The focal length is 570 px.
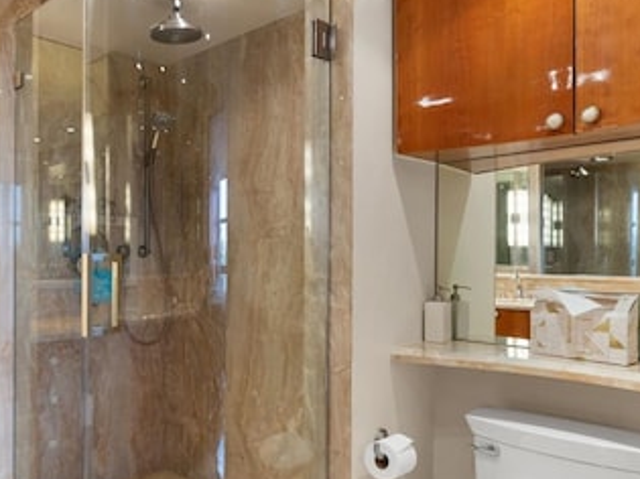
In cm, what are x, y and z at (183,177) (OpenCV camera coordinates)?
(-59, -26, 236)

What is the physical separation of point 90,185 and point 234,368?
102cm

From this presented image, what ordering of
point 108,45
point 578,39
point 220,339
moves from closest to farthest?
point 578,39 → point 108,45 → point 220,339

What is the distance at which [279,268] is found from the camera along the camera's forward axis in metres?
2.24

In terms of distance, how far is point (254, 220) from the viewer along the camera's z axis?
2386 mm

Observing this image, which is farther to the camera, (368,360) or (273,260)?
(273,260)

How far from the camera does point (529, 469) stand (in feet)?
5.95

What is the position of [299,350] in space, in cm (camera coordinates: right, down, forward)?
(-9, 42, 214)

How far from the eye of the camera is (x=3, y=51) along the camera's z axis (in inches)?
78.0

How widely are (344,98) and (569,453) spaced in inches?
47.2

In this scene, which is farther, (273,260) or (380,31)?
(273,260)

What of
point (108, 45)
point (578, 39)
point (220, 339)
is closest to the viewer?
point (578, 39)

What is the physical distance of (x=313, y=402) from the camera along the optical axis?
182 cm

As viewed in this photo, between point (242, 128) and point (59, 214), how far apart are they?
0.86 m

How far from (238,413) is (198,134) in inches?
48.4

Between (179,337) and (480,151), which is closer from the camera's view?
(480,151)

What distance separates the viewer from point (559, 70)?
174 centimetres

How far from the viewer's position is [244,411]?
8.00 ft

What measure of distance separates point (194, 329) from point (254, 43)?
1262 millimetres

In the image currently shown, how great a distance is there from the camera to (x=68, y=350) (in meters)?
2.13

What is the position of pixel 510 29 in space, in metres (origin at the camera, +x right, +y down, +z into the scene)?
(0.52, -0.60, 1.80)

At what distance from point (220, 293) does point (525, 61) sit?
55.1 inches

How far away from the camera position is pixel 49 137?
2072 millimetres
